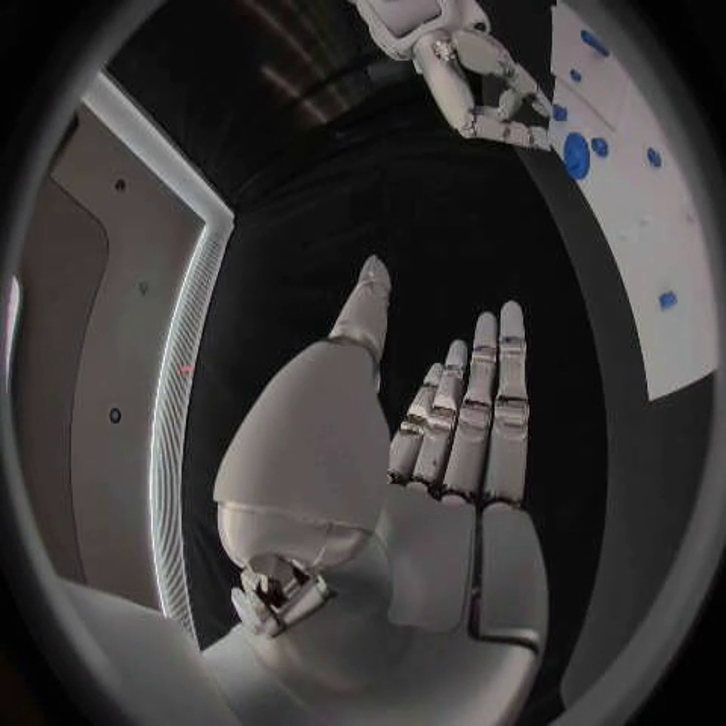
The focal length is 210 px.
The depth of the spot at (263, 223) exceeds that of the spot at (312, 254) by 24.5 centimeters.
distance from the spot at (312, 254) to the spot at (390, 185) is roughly 47.7 centimeters
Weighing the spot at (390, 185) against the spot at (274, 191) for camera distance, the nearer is the spot at (390, 185).
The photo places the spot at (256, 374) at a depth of 82.4 centimeters.
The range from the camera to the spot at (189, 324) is 99.7 centimeters.
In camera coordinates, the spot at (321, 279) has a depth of 84.0 centimeters.
